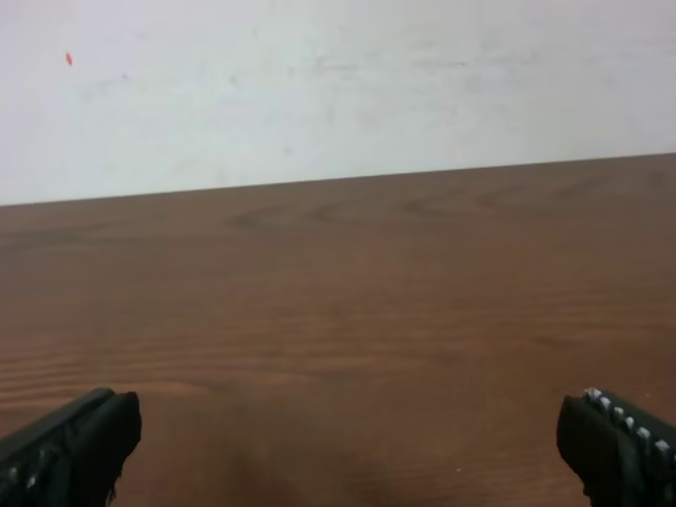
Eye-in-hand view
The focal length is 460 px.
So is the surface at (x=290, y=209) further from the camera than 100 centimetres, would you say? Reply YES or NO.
NO
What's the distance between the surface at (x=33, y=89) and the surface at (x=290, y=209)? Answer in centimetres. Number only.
32.0
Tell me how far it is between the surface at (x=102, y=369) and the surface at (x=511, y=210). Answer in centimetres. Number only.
43.8
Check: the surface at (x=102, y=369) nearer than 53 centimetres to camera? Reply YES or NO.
YES
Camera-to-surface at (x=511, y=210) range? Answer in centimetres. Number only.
52.4
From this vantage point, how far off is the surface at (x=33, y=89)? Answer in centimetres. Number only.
52.7
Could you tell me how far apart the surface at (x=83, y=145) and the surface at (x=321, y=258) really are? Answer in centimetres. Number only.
34.1
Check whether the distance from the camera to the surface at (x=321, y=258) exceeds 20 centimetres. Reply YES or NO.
YES
